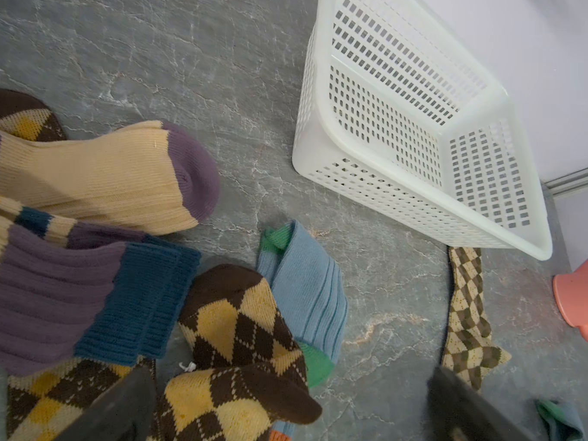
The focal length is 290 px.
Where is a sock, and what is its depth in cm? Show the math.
Location: (220, 405)
Opposite edges: (184, 374), (321, 410)
Apparent size = √((321 − 184)² + (410 − 374)²) = 142 px
Actual size ≈ 8.7 cm
Distance from the camera = focal length × actual size ÷ apparent size = 290 × 8.7 ÷ 142 = 17.8 cm
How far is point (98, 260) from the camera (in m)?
0.152
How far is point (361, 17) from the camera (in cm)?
36.4
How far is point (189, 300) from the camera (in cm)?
21.4
